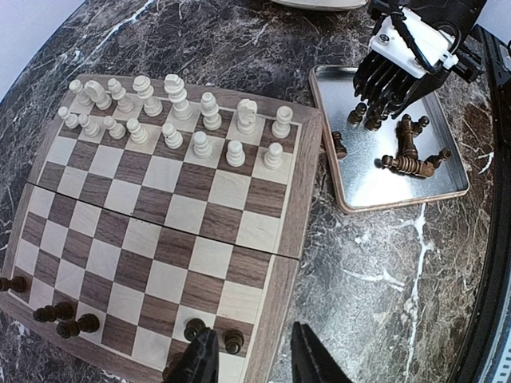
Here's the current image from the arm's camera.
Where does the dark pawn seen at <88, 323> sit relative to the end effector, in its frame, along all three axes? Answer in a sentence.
I can touch the dark pawn seen at <88, 323> with my fingertips by moving 13.6 cm left, 8.7 cm down and 6.0 cm forward.
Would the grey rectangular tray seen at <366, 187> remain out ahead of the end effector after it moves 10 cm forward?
yes
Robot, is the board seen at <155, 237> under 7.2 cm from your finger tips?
no
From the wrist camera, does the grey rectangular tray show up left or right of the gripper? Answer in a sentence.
In the photo, the grey rectangular tray is found to the right of the gripper.
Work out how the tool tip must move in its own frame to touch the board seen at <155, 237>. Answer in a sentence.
In the end effector's frame, the offset from the fingertips to the board seen at <155, 237> is 8.0 cm left, 3.5 cm down and 12.0 cm forward.
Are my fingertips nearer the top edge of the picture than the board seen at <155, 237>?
No.
